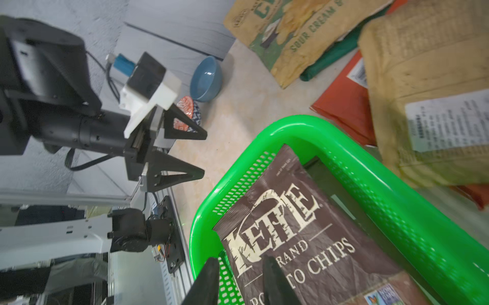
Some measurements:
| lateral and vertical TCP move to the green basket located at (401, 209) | 119 millimeters to the right, 2 millimeters up |
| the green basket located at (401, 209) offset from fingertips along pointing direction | 38 millimeters |
